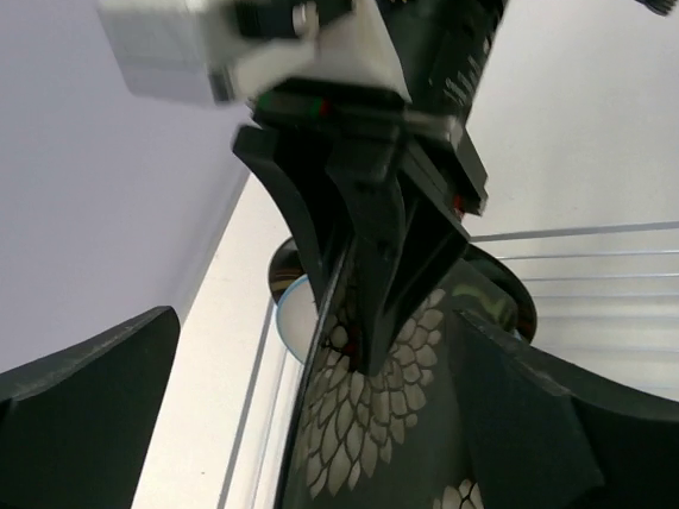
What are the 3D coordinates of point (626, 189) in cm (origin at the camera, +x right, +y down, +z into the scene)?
(29.3, -6.6, 48.0)

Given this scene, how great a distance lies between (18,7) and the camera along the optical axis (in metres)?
0.47

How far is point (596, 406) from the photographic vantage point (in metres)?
0.07

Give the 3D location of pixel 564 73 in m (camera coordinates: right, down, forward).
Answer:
(0.282, -0.227, 0.590)

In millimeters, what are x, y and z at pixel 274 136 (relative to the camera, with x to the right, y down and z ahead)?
(-23, -41, 162)

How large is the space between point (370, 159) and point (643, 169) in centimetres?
45.9

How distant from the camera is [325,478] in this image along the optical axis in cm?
18.9

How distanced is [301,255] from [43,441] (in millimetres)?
129

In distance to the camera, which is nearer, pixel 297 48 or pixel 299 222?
pixel 297 48

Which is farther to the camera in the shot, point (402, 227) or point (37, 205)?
point (37, 205)

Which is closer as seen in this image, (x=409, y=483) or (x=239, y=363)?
(x=409, y=483)

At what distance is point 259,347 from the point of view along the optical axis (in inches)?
22.55

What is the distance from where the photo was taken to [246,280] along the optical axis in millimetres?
640

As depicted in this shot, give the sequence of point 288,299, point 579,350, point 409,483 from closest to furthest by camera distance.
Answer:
1. point 409,483
2. point 288,299
3. point 579,350

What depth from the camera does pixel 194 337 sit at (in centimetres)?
62.6

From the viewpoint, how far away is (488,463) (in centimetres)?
11.4

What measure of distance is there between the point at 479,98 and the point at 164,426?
592 millimetres

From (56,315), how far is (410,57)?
1.695 feet

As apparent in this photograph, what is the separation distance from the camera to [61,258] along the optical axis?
1.705 feet

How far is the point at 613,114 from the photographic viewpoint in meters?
0.53

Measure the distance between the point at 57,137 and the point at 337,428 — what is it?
48.6 cm

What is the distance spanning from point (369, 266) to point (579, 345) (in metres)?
0.33

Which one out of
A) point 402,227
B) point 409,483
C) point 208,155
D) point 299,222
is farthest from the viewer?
point 208,155
